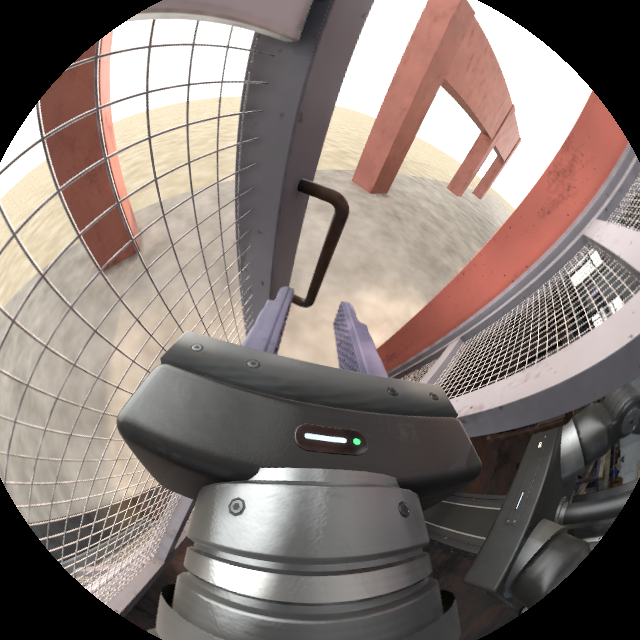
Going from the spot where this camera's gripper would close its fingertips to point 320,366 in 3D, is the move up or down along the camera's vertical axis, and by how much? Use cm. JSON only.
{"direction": "down", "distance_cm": 2.8}

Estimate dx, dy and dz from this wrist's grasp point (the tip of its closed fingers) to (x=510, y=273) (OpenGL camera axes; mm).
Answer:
(597, 133, -286)

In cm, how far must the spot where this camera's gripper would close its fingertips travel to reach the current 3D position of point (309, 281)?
132.0

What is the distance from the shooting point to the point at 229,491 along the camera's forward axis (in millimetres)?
30

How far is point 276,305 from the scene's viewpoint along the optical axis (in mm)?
136

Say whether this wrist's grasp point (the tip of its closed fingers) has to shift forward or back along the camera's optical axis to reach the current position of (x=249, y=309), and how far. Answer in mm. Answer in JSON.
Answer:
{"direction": "forward", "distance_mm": 78}

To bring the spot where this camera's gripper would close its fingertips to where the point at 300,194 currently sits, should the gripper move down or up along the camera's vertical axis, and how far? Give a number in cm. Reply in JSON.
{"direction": "up", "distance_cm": 9.6}

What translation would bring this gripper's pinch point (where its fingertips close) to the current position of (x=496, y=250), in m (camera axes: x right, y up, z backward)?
(0.551, 0.204, -0.298)

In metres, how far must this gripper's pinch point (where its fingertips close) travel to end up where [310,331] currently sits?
1.10

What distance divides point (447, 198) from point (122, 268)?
18.945 ft

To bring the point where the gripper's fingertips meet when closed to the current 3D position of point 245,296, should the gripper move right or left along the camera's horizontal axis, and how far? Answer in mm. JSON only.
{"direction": "left", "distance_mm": 89}

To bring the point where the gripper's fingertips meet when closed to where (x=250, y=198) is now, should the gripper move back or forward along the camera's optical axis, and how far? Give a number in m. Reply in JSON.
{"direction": "back", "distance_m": 0.042}

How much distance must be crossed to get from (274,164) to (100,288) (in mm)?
1878

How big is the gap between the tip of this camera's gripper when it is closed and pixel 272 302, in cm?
5.3

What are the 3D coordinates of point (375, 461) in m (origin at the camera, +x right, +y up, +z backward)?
(0.014, -0.035, -0.045)

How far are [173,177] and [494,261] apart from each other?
3.56 m

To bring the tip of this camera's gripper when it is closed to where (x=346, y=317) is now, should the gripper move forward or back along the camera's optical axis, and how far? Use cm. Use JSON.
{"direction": "back", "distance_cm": 3.2}

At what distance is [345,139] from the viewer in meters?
4.91

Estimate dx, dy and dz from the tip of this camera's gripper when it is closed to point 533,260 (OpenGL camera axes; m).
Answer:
(0.630, 0.163, -0.204)

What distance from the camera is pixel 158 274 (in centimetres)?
120.8
